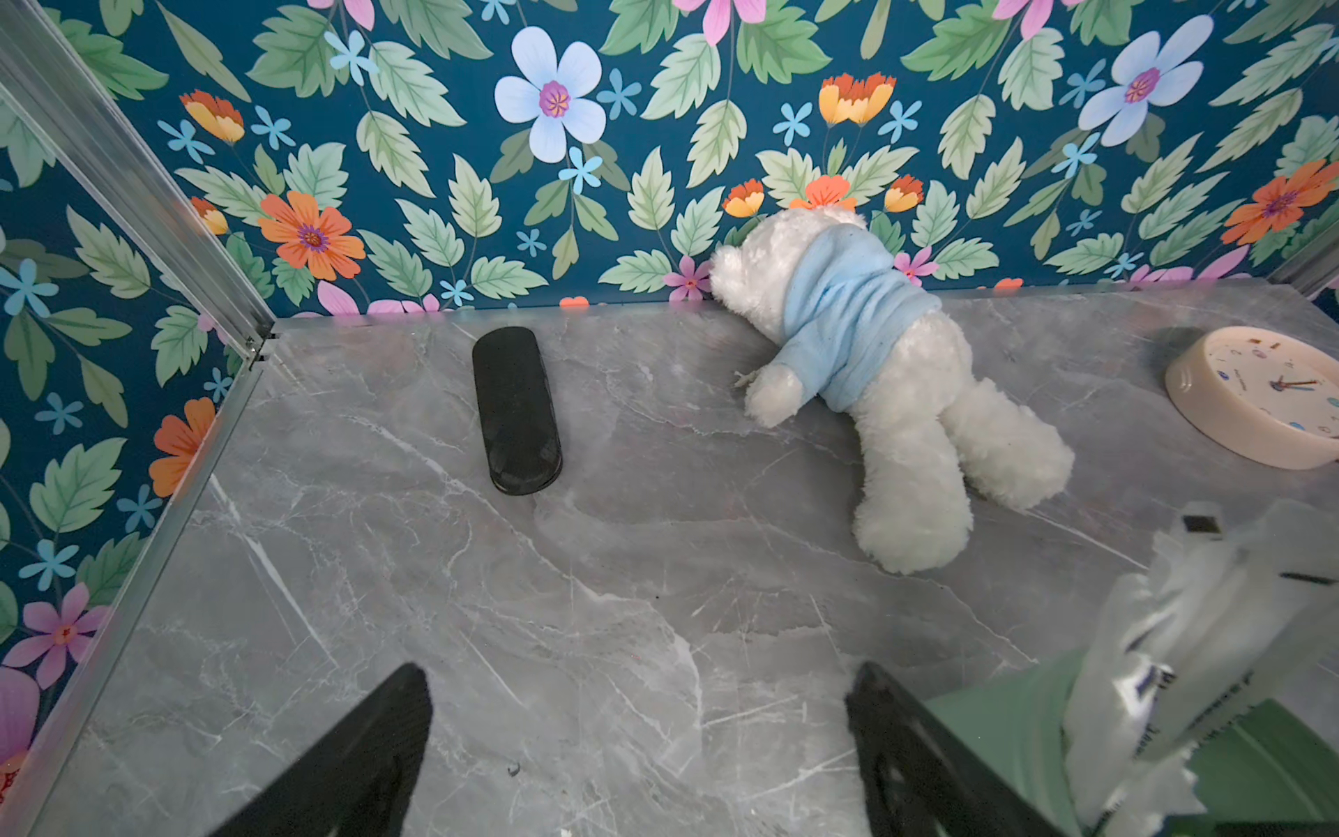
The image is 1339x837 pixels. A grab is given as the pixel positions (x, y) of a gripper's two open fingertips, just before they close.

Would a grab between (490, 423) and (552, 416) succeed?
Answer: No

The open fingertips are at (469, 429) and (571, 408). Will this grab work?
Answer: Yes

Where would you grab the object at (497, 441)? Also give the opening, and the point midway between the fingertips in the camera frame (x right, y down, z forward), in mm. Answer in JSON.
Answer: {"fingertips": [[474, 425], [565, 402]], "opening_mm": 81, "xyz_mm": [-113, -6, 417]}

